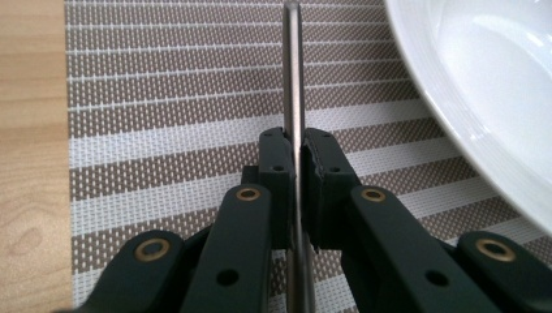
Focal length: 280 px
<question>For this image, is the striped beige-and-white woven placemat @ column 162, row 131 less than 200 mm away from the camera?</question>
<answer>yes</answer>
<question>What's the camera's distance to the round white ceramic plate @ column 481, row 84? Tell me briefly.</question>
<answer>The camera is 151 mm from the round white ceramic plate @ column 481, row 84.</answer>
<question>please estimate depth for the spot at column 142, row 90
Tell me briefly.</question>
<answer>111 mm, roughly.</answer>
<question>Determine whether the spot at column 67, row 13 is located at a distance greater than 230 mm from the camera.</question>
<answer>no</answer>
